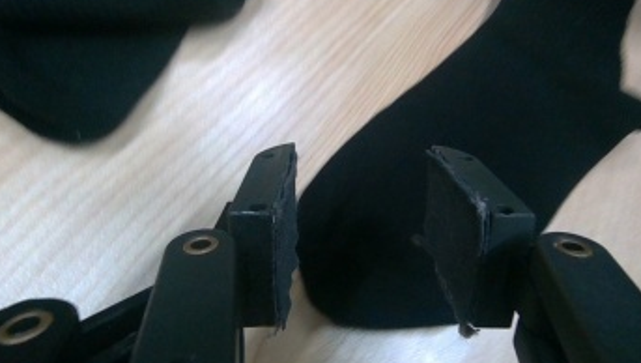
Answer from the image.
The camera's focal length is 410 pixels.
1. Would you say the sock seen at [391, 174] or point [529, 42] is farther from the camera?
Point [529, 42] is the farther one.
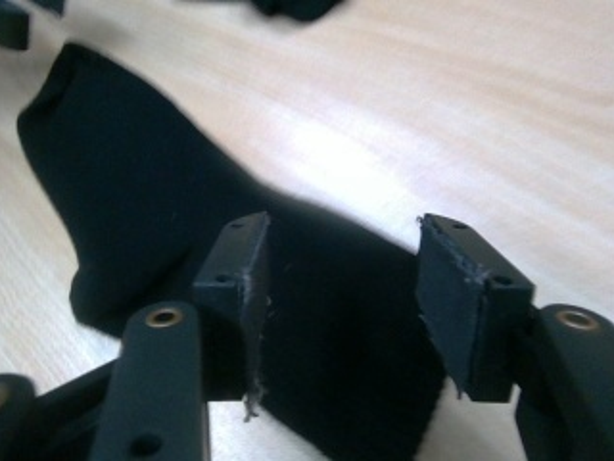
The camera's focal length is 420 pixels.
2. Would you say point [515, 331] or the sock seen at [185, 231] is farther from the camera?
The sock seen at [185, 231] is the farther one.
